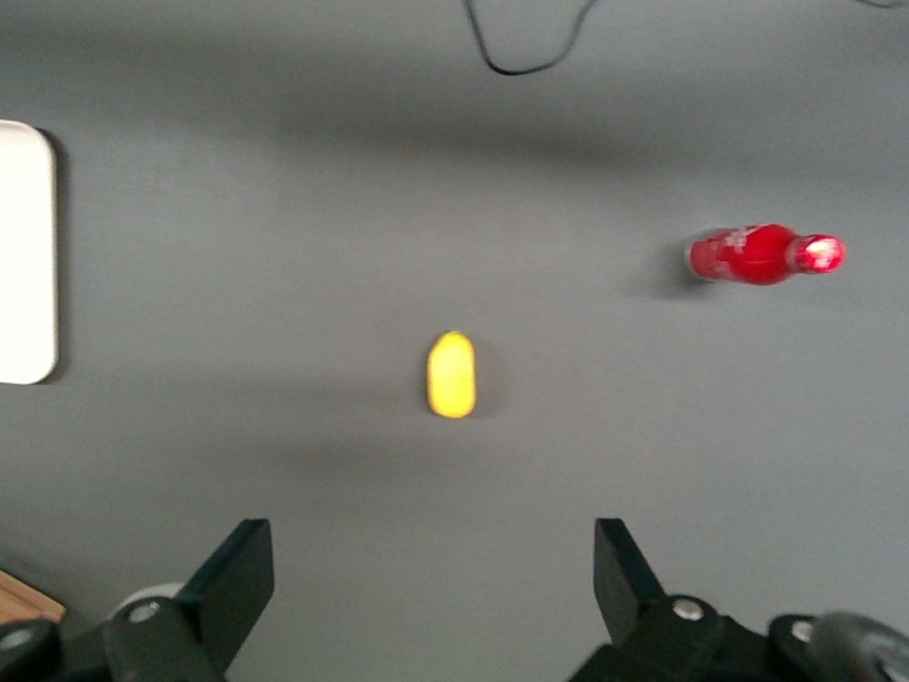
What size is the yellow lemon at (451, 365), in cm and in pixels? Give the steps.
Physical size ~ 8.6 cm
Opposite edges: (451, 331), (451, 418)
Size in the image = 418 - 331 = 87 px
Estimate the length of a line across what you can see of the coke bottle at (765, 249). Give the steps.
Physical size ~ 4.8 cm
Opposite edges: (765, 225), (765, 284)
Size in the image = 284 - 225 = 59 px
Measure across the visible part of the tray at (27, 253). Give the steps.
Physical size ~ 26.4 cm
Opposite edges: (29, 127), (29, 384)
Size in the image = 384 - 127 = 257 px
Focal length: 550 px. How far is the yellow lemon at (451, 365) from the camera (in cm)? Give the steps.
Depth = focal length * physical size / size in the image = 550 * 8.6 / 87 = 54.4 cm
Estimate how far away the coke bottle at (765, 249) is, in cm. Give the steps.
Depth = focal length * physical size / size in the image = 550 * 4.8 / 59 = 44.7 cm
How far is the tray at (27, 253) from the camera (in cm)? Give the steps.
Depth = focal length * physical size / size in the image = 550 * 26.4 / 257 = 56.5 cm
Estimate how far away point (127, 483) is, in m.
0.60
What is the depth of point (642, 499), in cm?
59.8
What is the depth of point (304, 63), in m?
0.53
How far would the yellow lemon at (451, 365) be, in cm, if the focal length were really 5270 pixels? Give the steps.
Depth = focal length * physical size / size in the image = 5270 * 8.6 / 87 = 520.9 cm
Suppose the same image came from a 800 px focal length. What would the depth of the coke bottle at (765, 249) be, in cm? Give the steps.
Depth = focal length * physical size / size in the image = 800 * 4.8 / 59 = 65.1 cm
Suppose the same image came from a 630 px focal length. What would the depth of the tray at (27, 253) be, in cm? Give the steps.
Depth = focal length * physical size / size in the image = 630 * 26.4 / 257 = 64.7 cm
